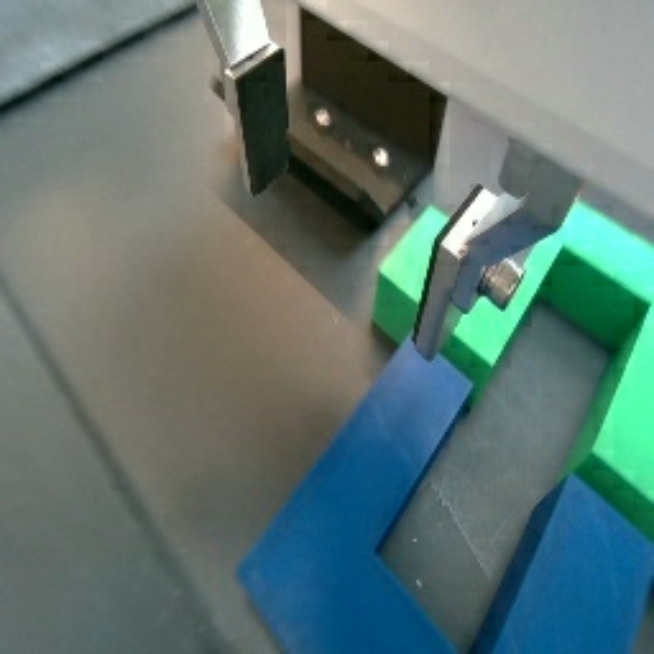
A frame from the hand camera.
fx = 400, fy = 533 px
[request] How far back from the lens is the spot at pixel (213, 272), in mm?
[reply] The camera is 226 millimetres from the spot at pixel (213, 272).
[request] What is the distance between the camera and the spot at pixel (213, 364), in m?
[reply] It's roughly 0.199 metres from the lens.
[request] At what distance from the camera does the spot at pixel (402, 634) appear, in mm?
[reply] Close to 120 millimetres.
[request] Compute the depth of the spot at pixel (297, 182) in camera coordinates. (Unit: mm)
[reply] That's 261 millimetres.
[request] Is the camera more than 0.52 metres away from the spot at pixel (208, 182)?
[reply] No.
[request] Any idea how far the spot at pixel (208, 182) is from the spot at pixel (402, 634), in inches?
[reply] Close to 8.8 inches.
